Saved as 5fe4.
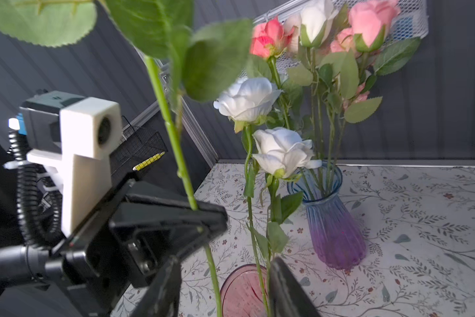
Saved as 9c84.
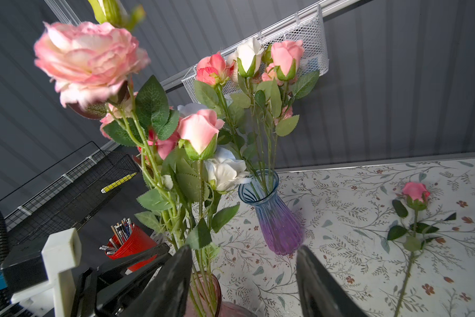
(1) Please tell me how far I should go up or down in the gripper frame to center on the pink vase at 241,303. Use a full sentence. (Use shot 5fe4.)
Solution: In the eye-in-hand camera, the up/down gap between the gripper's aim and the pink vase at 241,303 is 28.0 cm down.
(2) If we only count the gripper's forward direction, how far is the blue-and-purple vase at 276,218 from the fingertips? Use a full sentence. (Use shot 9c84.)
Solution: The approach-axis offset between the TCP and the blue-and-purple vase at 276,218 is 25.1 cm.
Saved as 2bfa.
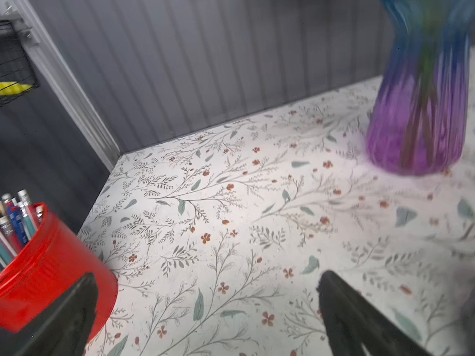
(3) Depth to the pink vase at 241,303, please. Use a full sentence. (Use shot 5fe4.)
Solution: Relative to the camera, the pink vase at 241,303 sits at a depth of 34.8 cm.
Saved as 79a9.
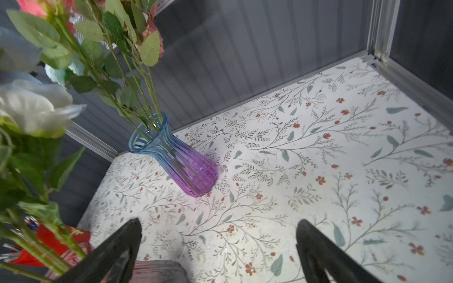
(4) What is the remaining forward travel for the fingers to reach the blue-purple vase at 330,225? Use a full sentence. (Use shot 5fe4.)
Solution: Along the gripper's pointing direction, the blue-purple vase at 330,225 lies ahead of the fingertips by 24.7 cm.
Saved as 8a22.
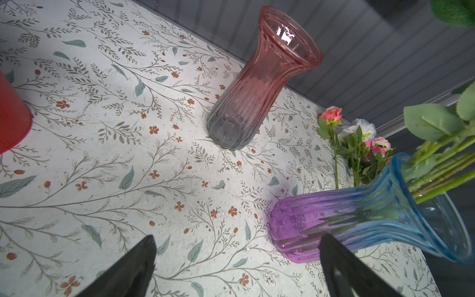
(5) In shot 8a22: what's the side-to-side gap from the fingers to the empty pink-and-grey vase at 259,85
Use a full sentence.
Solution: I need to move sideways to line up with the empty pink-and-grey vase at 259,85, and the move is 3.5 cm to the right.
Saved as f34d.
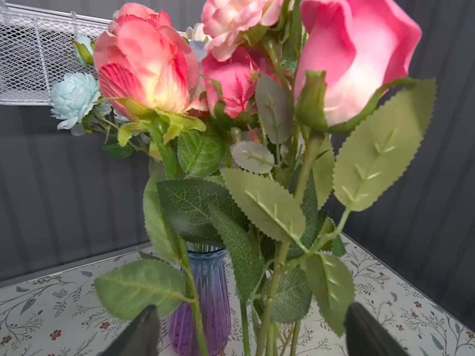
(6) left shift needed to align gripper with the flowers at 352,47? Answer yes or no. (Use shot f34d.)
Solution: no
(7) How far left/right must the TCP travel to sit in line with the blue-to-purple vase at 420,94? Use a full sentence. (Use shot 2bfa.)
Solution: The left/right gap between the gripper fingers and the blue-to-purple vase at 420,94 measures 25.0 cm to the right.
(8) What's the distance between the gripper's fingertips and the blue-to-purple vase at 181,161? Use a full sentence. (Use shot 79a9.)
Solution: Distance from the claw tips to the blue-to-purple vase at 181,161 is estimated at 27.7 cm.
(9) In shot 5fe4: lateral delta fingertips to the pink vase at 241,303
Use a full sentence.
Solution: The arm's lateral step to align the jaws with the pink vase at 241,303 is 2.9 cm to the right.
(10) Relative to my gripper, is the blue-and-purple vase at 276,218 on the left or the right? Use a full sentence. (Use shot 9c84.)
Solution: Relative to the gripper, the blue-and-purple vase at 276,218 is on the right.
